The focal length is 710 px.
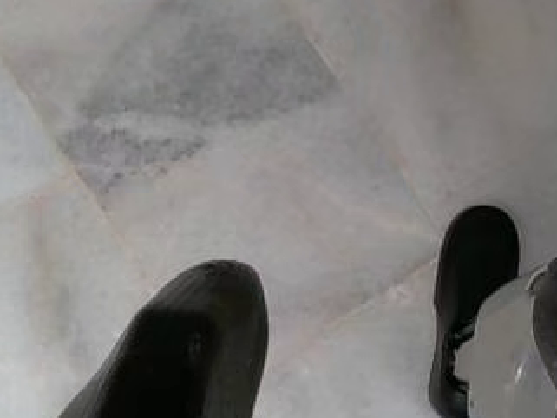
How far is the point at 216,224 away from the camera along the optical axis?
66.5 cm

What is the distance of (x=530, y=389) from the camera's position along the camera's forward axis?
31.2 centimetres

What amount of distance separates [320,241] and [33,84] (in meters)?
0.308

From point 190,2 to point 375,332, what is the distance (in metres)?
0.352

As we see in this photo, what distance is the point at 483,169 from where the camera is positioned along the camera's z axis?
636mm

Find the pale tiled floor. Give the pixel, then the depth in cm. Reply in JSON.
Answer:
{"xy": [52, 78], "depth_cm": 69.1}

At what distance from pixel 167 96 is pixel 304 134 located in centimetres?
13.3

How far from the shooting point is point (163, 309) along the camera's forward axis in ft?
0.265

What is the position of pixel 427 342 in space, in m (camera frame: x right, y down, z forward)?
(0.138, 0.124, 0.635)

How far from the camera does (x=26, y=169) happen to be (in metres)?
0.691

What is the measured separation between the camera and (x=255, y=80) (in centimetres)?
66.6

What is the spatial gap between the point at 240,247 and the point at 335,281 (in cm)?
9.4

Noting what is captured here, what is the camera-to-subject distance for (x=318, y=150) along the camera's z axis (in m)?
0.656

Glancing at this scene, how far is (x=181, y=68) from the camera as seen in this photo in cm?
67.6

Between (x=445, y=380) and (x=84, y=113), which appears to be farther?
(x=84, y=113)

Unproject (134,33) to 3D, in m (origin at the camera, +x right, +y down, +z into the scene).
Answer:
(-0.133, -0.163, 0.683)
